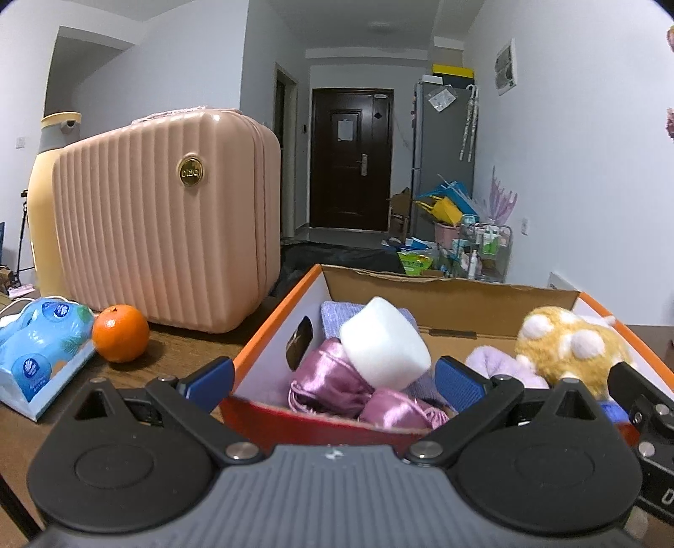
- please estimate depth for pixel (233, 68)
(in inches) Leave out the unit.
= 81
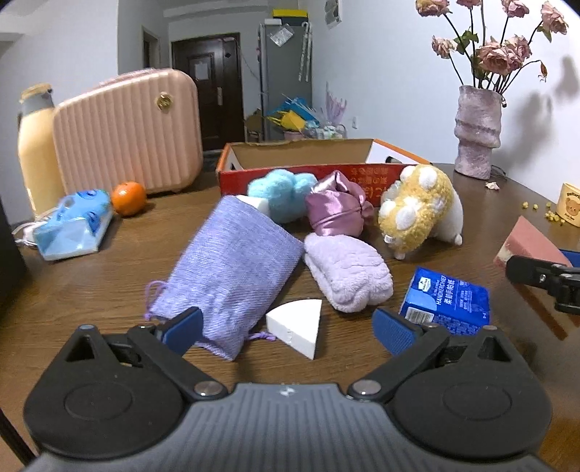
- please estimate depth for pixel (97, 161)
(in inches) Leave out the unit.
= 16
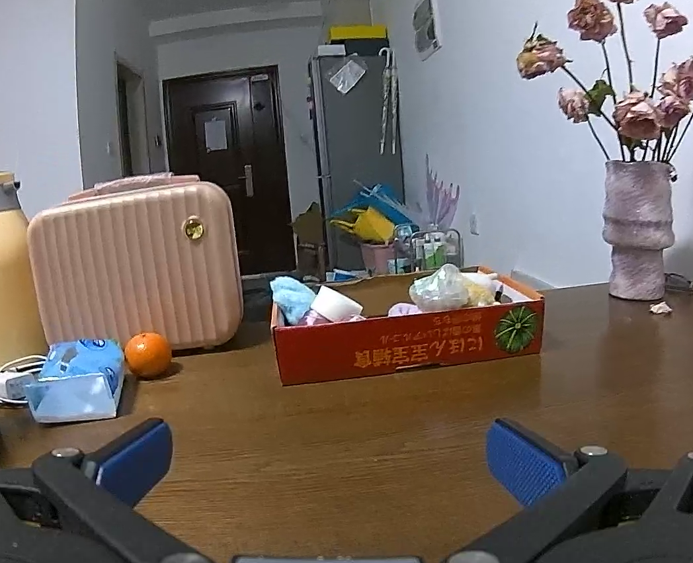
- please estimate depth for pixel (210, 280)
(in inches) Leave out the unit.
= 26
